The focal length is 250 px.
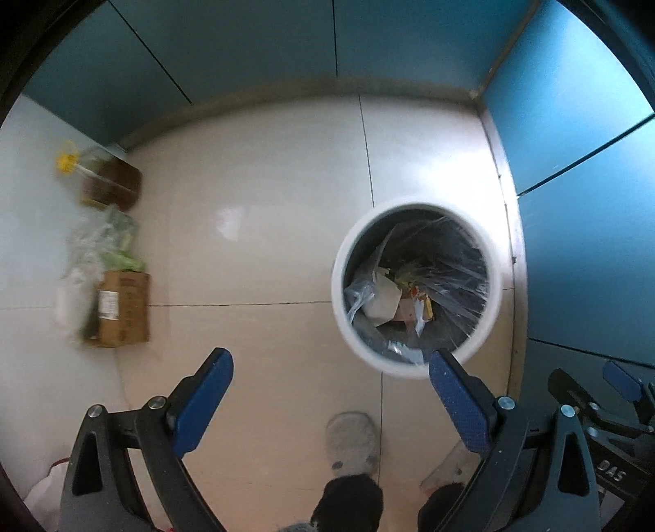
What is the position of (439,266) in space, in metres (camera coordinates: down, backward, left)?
(-0.014, -0.417, -0.197)

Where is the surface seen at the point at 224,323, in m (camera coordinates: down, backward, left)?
(0.128, -0.604, 0.275)

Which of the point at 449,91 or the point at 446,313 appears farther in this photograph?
the point at 449,91

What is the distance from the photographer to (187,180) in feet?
2.071

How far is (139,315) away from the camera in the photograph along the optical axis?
0.581 metres

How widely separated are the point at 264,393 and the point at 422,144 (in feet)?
2.628

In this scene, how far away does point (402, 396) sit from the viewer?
22.50 inches

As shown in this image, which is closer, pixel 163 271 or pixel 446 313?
pixel 446 313

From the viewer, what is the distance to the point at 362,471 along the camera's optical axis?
45.7 cm

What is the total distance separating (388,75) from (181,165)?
669 millimetres

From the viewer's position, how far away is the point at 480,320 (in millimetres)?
299

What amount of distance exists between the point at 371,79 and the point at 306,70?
18.2 centimetres

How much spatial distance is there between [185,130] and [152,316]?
0.622 metres

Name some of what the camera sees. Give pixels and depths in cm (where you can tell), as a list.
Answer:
- white paper towel (382,303): 42.5 cm
- cardboard box (123,315): 50.8 cm
- colourful plastic wrapper (421,309): 41.3 cm
- white round bin (337,282): 34.2 cm
- oil bottle (108,186)

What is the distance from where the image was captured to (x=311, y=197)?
60.6 centimetres

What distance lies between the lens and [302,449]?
0.573m

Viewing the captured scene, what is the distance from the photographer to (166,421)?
5.9 centimetres
